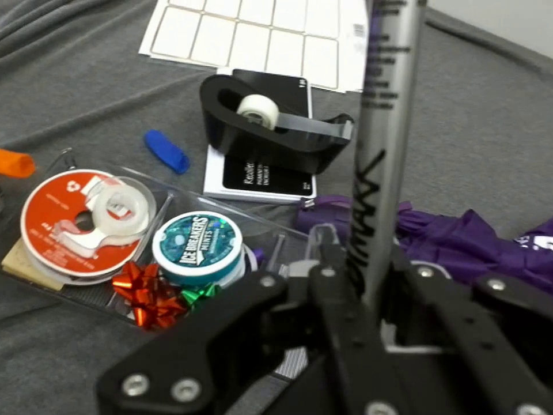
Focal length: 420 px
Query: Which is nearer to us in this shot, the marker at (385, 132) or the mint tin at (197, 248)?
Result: the marker
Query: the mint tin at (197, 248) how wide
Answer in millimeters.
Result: 76 mm
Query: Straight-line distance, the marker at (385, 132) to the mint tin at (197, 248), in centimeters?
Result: 27.1 cm
